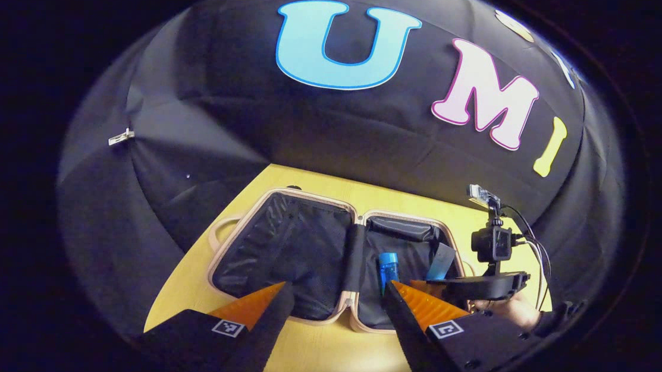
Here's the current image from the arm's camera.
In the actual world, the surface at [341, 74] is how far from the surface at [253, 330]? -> 46.9 cm.
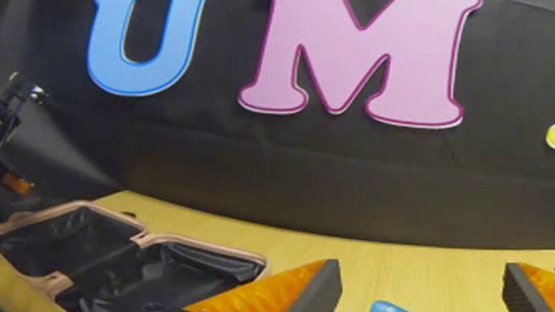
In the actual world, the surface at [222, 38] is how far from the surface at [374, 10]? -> 27.2 cm.
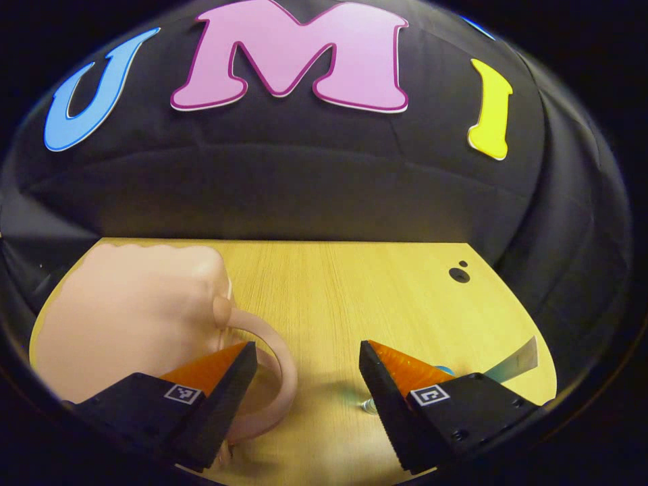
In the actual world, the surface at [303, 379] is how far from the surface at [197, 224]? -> 40.4 cm.
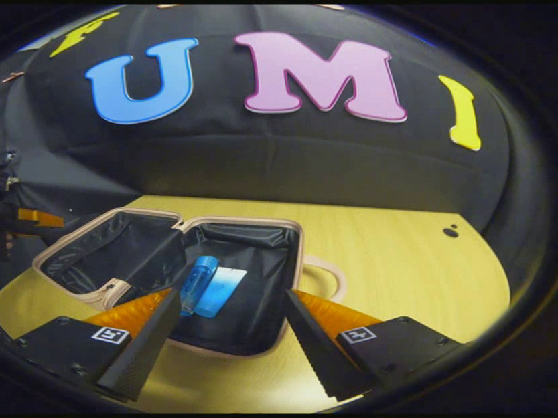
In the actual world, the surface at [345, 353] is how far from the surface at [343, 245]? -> 41.1 cm.
